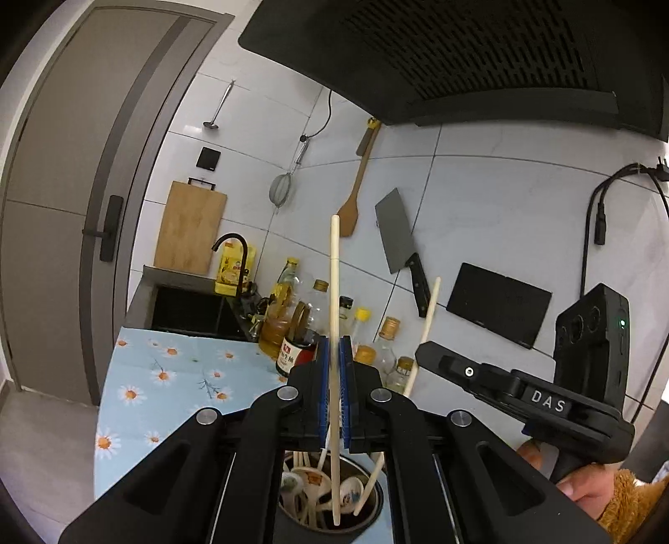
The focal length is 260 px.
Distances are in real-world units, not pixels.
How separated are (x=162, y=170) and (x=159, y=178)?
0.04 metres

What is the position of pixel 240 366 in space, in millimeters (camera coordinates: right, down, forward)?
(-241, 217, 593)

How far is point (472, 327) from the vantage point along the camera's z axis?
385mm

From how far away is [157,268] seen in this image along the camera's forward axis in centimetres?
90.3

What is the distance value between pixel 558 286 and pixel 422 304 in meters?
0.25

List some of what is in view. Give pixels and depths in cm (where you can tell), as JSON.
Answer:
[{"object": "round metal utensil holder", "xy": [376, 502]}, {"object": "cleaver", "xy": [397, 238], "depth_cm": 53.1}, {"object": "black tap", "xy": [244, 259], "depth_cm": 98.4}, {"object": "pale wooden chopstick", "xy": [334, 293]}, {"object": "wooden spatula", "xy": [356, 196], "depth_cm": 68.2}, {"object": "cutting board", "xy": [190, 228], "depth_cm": 94.4}]

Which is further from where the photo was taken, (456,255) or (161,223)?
(161,223)

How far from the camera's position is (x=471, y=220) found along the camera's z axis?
412 mm

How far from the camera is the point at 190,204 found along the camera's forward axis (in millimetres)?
913

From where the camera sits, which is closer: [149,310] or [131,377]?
[131,377]

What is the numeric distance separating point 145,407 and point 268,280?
76.8cm

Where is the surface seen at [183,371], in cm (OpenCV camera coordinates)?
(-33.7, 20.1, 47.3)

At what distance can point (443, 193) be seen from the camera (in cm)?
46.6

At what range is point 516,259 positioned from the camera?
1.106 ft

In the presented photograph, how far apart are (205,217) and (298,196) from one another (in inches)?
15.98

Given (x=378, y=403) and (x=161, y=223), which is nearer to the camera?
(x=378, y=403)

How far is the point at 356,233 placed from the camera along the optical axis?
0.66 m

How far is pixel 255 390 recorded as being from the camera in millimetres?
522
